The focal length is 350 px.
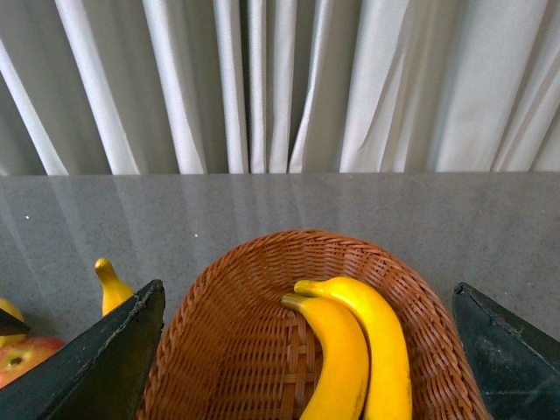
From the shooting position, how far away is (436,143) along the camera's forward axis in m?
0.662

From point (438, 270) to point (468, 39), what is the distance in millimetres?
375

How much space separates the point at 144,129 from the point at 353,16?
1.389 ft

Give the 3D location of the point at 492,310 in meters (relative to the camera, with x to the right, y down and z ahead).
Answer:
(0.052, 0.024, 0.085)

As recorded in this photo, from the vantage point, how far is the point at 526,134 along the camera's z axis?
0.622m

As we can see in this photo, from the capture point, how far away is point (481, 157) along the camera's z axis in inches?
25.67

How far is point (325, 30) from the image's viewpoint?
52.7cm

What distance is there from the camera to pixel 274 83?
0.576 meters

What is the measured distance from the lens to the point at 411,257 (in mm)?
467

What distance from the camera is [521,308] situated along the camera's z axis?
0.393 metres

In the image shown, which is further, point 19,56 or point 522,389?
point 19,56

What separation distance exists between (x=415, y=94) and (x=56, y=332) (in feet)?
2.025

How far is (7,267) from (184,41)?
0.419 m

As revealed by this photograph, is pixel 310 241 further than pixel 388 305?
Yes

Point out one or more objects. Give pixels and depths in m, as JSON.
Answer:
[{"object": "basket", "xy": [227, 350], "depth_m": 0.338}]

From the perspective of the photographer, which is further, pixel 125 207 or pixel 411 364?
pixel 125 207

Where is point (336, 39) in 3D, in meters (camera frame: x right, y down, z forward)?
(0.090, -0.279, 0.554)

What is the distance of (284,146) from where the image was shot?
0.644m
